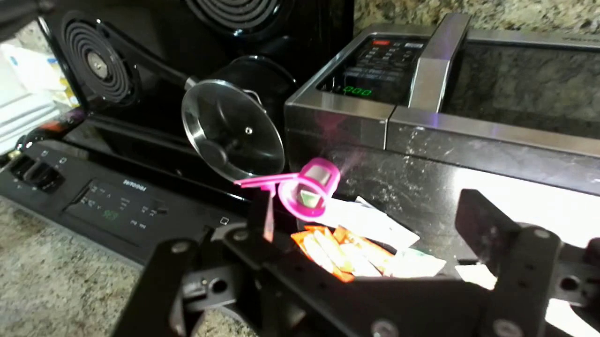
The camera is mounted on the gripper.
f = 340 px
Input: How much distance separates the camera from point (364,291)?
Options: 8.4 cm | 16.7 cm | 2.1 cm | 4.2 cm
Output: 8.4 cm
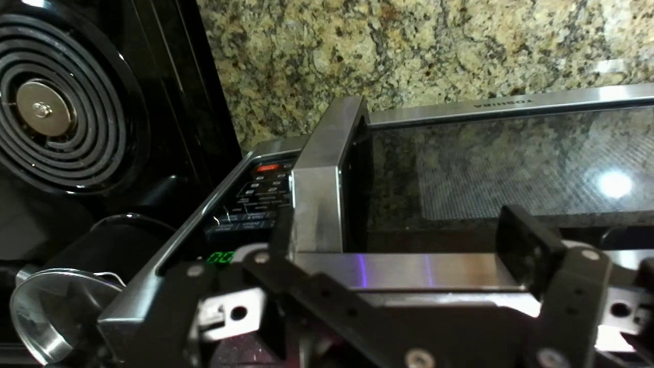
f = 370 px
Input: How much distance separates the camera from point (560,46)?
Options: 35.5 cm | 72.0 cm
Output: 35.5 cm
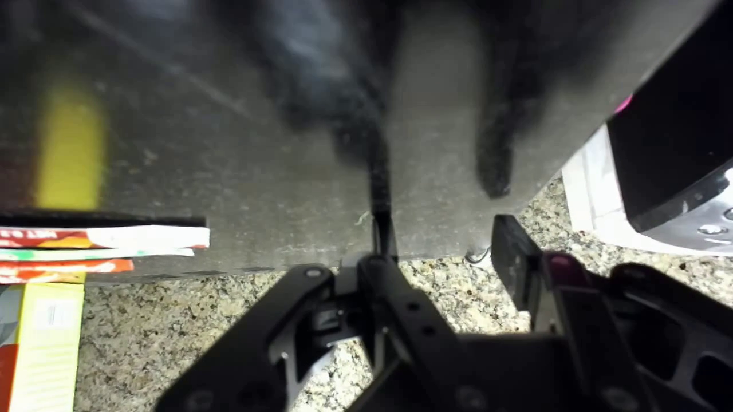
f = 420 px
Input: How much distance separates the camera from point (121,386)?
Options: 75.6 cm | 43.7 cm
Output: 43.7 cm
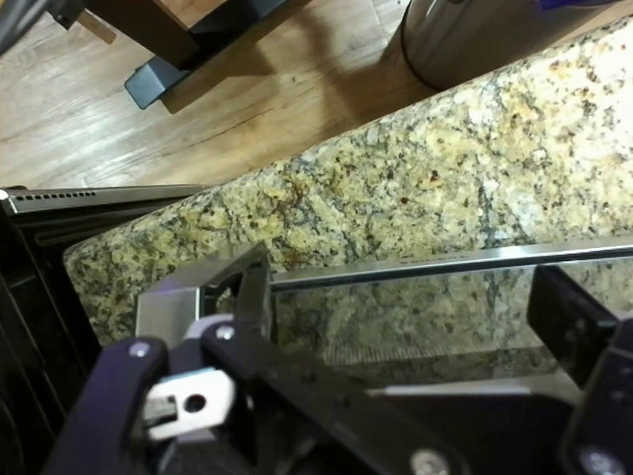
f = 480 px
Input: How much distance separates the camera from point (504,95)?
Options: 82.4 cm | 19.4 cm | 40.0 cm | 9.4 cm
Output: 40.0 cm
